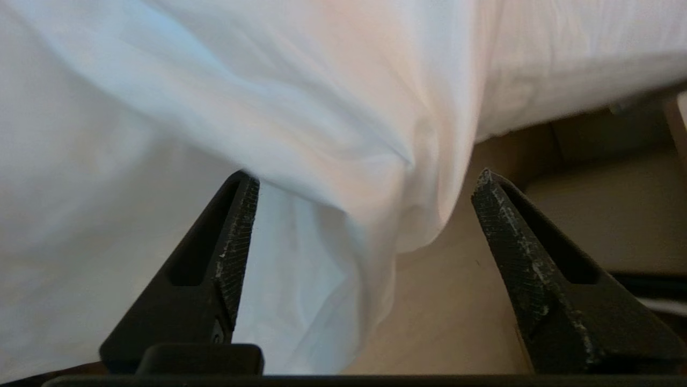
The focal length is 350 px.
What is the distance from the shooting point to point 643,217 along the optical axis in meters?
0.667

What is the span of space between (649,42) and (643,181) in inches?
13.58

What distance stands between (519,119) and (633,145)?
0.466 meters

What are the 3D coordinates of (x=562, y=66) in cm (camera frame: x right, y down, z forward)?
(23.7, -14.5, 37.2)

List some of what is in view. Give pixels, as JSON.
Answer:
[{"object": "duvet", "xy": [322, 135]}]

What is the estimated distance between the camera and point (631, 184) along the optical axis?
68.7cm

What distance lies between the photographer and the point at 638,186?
0.674 metres

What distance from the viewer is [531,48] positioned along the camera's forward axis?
13.10 inches

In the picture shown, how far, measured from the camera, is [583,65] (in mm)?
387

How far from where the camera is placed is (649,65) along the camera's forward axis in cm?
46.0

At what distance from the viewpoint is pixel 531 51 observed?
33.6cm

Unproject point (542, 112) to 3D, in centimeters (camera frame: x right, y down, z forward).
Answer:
(25.3, -11.2, 43.6)

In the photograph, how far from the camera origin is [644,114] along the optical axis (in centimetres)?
67.1
